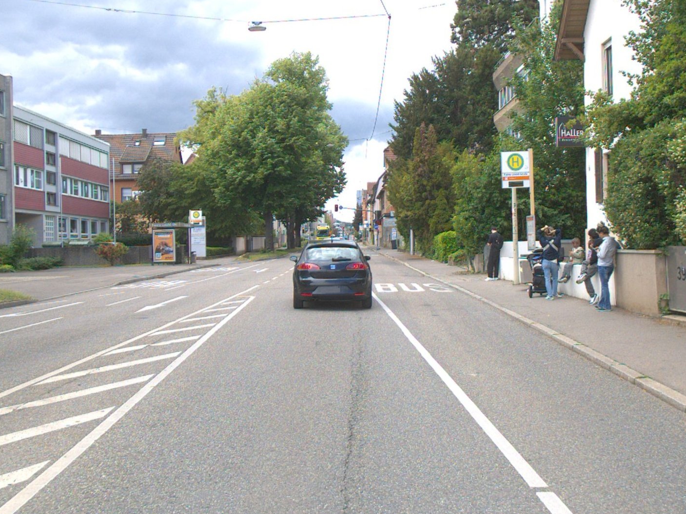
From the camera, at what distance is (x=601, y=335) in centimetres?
1104

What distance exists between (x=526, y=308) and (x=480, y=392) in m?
8.56

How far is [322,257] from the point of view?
1628 cm

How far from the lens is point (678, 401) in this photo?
699cm

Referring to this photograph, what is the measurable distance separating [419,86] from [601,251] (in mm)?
42368

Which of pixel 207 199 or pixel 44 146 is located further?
pixel 207 199

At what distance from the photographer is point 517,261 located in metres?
22.5

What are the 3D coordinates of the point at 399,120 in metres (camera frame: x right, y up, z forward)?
(3.96, 9.14, 54.85)

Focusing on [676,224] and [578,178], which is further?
[578,178]

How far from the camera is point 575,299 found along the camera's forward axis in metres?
16.3

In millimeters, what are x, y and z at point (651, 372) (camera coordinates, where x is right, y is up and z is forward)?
(3150, -1127, 8059)

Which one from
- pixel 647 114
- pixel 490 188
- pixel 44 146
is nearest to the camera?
pixel 647 114

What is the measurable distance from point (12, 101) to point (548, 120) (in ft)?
121

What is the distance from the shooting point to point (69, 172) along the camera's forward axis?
6501 cm

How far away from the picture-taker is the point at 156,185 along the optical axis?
75276 mm

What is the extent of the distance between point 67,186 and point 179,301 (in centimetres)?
5028

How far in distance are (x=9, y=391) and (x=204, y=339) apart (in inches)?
148

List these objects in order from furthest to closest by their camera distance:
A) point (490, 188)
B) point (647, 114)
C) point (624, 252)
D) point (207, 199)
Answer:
point (207, 199), point (490, 188), point (624, 252), point (647, 114)

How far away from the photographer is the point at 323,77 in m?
72.2

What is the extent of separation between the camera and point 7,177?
168 feet

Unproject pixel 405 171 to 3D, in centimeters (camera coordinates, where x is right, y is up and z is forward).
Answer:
(391, 505, 4865)

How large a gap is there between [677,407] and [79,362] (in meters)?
6.63
